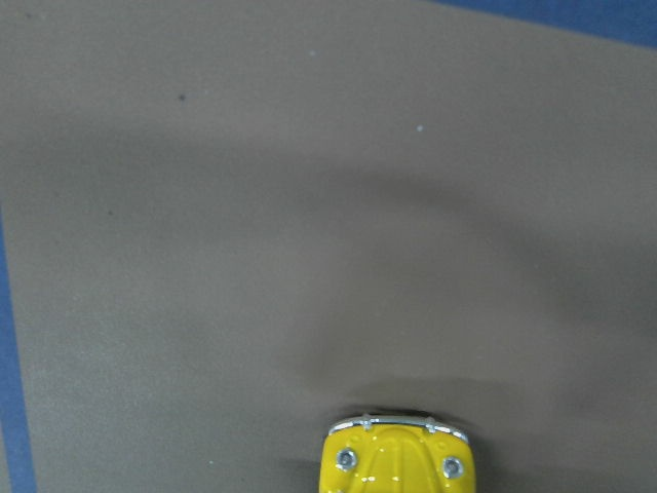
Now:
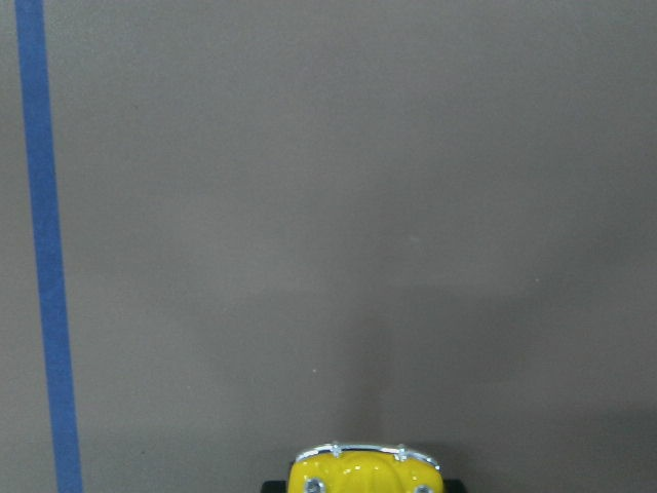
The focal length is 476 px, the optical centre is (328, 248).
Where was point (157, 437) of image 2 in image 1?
out of view
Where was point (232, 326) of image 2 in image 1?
out of view
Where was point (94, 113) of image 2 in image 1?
out of view
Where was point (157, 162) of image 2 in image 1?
out of view
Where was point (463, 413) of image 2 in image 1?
out of view
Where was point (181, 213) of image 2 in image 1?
out of view
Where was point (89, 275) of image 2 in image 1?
out of view
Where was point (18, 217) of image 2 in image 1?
out of view
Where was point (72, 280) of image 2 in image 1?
out of view
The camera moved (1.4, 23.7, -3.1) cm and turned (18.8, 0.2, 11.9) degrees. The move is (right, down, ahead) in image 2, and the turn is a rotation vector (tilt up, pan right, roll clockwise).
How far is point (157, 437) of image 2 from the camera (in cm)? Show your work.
In image 1: out of view, so can't triangulate
Estimated depth ≈ 18.7 cm
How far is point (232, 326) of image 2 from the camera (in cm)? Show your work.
In image 1: out of view, so can't triangulate
Estimated depth ≈ 18.2 cm
